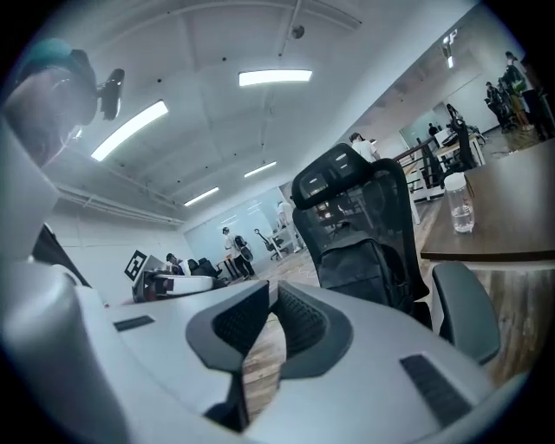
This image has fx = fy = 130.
Operator: Distance, the spot at pixel (392, 185) to the spot at pixel (338, 277)?
1: 0.35 m
2: 0.19 m
3: 0.06 m
4: 0.10 m
Robot: 1
Operator: I need to know which of the spot at pixel (316, 151) and the spot at pixel (254, 310) is farther from the camera.
1: the spot at pixel (316, 151)
2: the spot at pixel (254, 310)
Robot: 1
Operator: depth from camera for the spot at pixel (235, 133)
1: 5.05 m
2: 3.00 m
3: 1.78 m
Robot: 2
Operator: Check whether the distance from the camera to the spot at pixel (392, 185) is below 0.2 m.
1: No
2: Yes
Robot: 1
